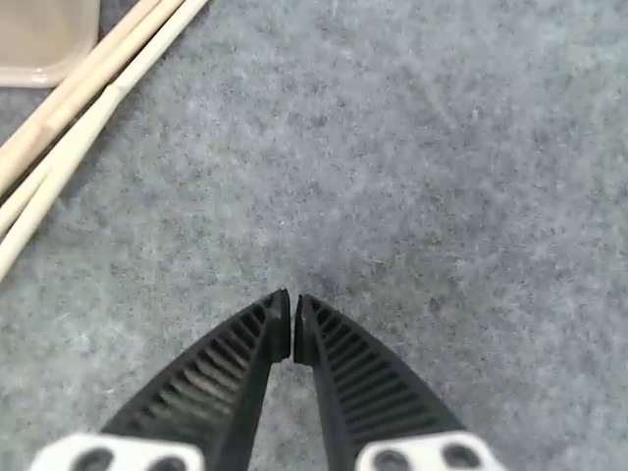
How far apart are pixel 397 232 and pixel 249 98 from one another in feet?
0.254

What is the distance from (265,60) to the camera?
0.178 metres

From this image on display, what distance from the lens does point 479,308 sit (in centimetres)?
16.0

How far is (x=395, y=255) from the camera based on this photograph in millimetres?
162

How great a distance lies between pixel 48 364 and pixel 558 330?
175 millimetres

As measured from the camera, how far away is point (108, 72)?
0.166 metres

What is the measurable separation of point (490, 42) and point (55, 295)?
19.4 centimetres

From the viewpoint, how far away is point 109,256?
6.06 inches

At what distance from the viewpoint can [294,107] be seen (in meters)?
0.174

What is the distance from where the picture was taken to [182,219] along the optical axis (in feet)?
0.523

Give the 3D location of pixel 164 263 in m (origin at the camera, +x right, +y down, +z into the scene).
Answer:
(-0.056, 0.010, 0.155)

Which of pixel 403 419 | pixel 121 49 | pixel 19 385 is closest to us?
pixel 403 419

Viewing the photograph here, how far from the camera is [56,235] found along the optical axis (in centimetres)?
15.4

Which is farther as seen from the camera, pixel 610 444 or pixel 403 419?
pixel 610 444

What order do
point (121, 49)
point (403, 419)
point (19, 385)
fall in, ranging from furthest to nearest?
point (121, 49), point (19, 385), point (403, 419)

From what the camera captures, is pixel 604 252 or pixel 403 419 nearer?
pixel 403 419

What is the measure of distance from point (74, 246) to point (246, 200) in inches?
2.41

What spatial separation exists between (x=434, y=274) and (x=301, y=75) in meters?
0.094

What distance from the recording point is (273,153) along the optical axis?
16.8 centimetres

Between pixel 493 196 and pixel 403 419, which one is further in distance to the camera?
pixel 493 196

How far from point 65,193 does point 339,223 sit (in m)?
0.098

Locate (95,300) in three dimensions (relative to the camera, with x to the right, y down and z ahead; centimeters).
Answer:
(-7.7, 2.2, 15.0)

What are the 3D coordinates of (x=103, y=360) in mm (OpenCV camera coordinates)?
(-72, 41, 146)
